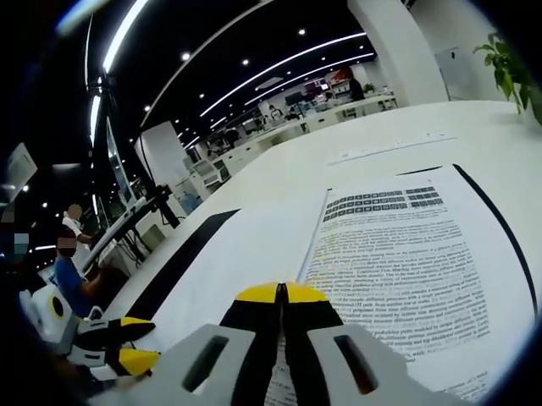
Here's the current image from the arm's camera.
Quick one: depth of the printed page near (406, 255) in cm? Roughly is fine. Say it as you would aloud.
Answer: ten centimetres
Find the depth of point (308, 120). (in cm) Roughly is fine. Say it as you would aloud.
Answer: two hundred four centimetres
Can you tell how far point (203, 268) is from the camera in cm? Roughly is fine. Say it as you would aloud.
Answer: twenty-two centimetres
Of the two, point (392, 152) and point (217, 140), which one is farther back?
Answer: point (217, 140)
